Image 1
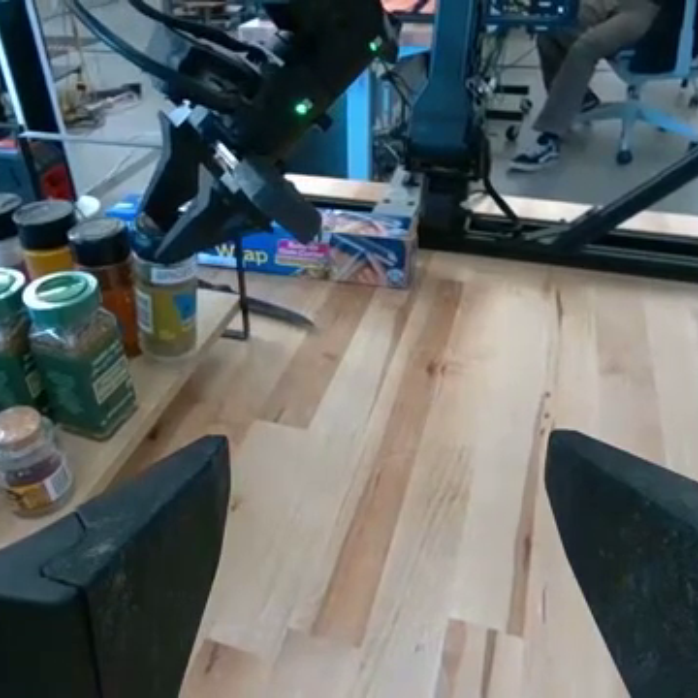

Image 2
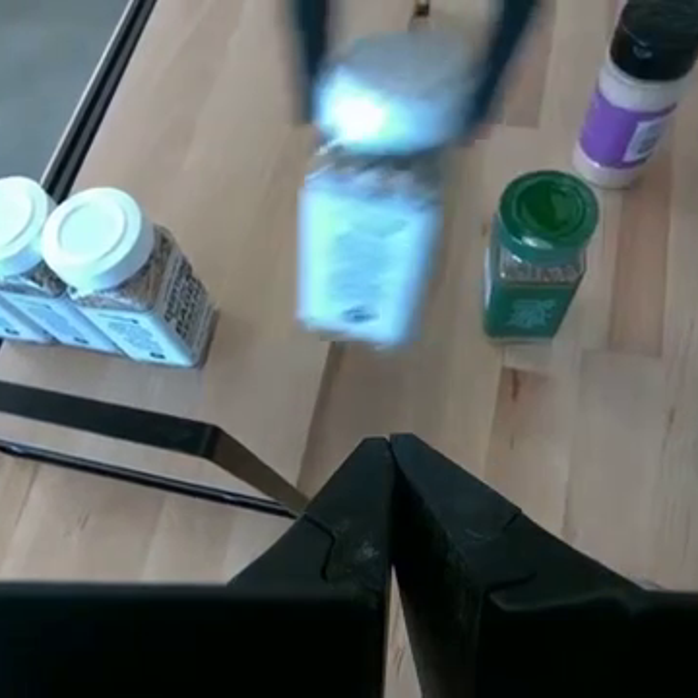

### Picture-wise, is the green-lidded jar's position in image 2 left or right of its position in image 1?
Right.

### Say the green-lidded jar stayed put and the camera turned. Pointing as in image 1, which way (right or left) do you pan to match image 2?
Left.

